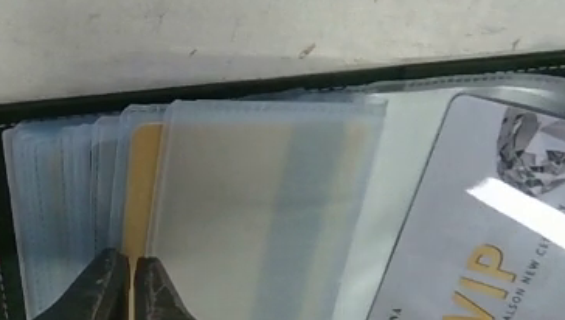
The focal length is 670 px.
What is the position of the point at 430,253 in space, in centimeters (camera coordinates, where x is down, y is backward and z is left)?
(2.6, -19.2, -3.9)

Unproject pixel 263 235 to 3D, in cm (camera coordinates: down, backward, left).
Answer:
(1.8, -16.5, 0.5)

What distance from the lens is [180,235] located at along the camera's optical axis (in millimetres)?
157

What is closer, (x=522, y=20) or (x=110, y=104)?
(x=110, y=104)

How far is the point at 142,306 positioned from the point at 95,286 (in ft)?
0.04

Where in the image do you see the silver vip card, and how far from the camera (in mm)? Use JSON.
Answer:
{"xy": [492, 267], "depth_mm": 188}

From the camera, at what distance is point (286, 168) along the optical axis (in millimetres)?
158

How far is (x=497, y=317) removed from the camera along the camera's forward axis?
0.19 metres

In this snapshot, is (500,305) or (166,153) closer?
(166,153)

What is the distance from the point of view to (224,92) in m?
0.15

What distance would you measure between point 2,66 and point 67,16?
0.02m

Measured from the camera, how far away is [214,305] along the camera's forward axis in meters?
0.17

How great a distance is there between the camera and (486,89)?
0.586 feet

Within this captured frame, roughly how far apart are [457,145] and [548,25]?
0.04 m

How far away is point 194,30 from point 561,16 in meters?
0.09

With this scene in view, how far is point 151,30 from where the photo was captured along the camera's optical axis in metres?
0.14

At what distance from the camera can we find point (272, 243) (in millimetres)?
167

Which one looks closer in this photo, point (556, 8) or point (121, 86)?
point (121, 86)
